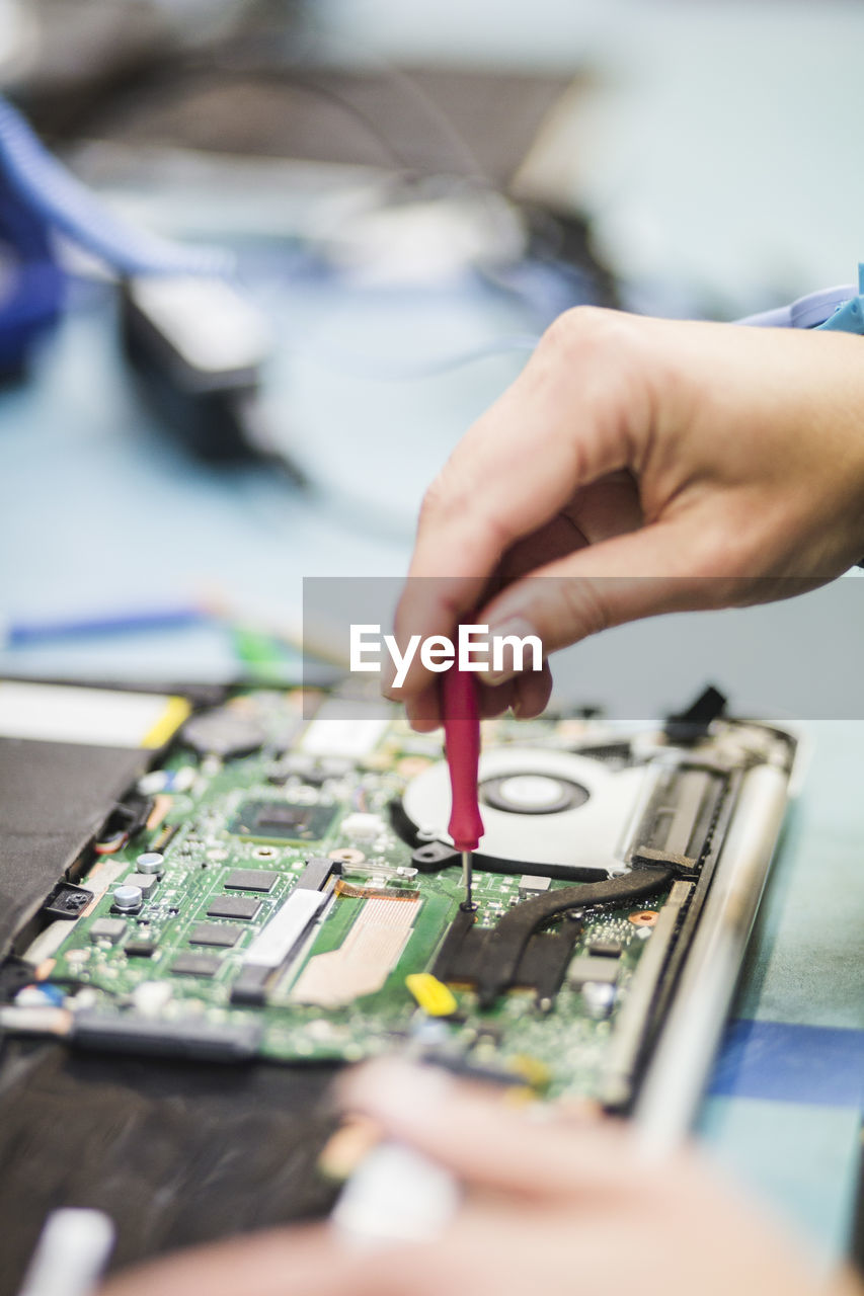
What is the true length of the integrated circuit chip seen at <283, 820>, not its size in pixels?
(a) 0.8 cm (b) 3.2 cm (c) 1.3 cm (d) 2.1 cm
(b)
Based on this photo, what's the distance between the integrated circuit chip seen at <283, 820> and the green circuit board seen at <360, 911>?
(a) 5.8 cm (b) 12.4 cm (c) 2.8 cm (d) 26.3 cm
(a)
